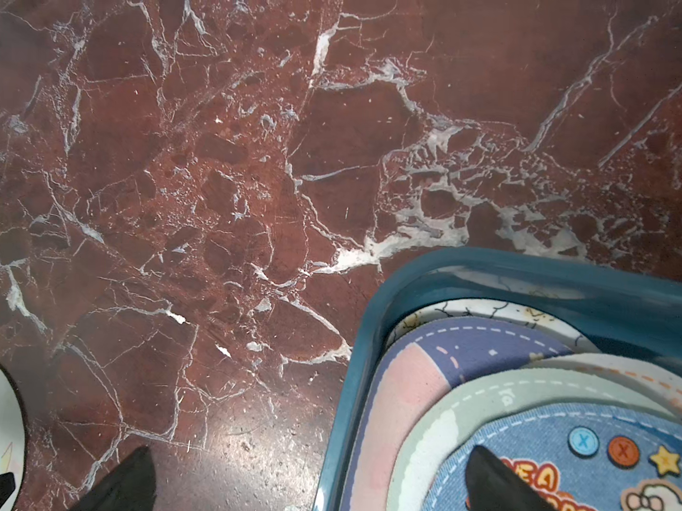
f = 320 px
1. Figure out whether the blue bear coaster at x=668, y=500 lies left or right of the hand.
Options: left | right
right
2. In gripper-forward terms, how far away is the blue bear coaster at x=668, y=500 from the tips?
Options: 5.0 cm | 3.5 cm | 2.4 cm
3.5 cm
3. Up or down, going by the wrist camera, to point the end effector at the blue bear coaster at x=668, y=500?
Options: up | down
down
